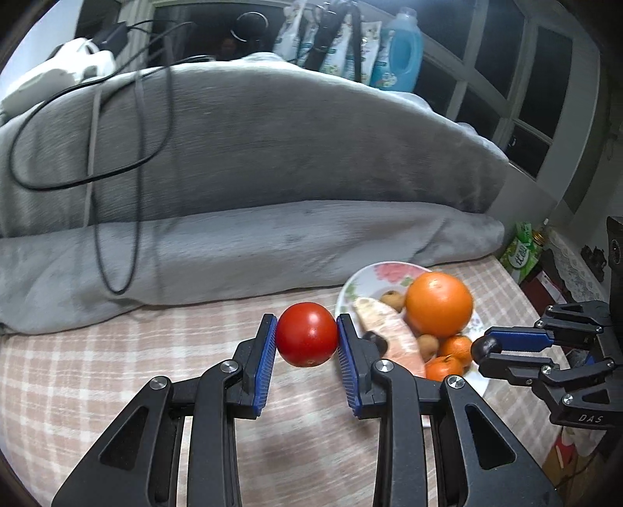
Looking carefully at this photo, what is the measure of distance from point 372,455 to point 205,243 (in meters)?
0.22

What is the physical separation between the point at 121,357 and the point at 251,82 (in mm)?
250

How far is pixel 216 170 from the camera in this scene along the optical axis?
18.6cm

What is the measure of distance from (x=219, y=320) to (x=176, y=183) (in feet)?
0.42

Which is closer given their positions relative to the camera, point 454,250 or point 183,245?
point 183,245

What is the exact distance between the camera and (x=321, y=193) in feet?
0.80

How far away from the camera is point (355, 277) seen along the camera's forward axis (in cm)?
23.0

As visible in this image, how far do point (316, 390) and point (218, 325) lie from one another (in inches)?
4.02

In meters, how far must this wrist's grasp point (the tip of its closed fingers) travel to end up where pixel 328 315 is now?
0.02

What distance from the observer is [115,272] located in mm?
156

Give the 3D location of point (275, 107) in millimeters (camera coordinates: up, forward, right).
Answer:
(122, 165, -26)

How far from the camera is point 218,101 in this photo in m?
0.14

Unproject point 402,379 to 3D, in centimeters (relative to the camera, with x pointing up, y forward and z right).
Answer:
(-4.1, 7.0, 3.2)

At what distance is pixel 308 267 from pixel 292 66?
18.9cm

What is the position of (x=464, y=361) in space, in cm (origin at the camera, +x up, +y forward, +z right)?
(-9.6, 17.6, 14.9)

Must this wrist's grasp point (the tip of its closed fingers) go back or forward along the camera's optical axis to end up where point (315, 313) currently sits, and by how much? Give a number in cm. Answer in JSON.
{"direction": "back", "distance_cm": 1.9}

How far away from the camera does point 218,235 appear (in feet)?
0.62

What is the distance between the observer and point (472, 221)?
343mm

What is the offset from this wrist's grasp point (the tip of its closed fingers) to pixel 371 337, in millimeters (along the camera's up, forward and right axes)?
(-26, 45, 50)

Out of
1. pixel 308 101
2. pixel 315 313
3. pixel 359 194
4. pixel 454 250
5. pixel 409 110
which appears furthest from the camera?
pixel 454 250

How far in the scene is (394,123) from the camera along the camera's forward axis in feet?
0.68

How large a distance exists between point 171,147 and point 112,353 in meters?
0.18

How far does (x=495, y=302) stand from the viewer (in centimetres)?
29.7

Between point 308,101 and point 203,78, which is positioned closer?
point 203,78

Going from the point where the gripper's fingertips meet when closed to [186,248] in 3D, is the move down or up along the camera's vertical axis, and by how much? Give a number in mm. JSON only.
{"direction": "up", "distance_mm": 43}

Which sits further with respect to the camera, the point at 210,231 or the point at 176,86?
the point at 210,231

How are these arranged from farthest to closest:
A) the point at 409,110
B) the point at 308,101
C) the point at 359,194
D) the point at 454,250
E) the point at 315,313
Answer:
1. the point at 454,250
2. the point at 359,194
3. the point at 409,110
4. the point at 308,101
5. the point at 315,313
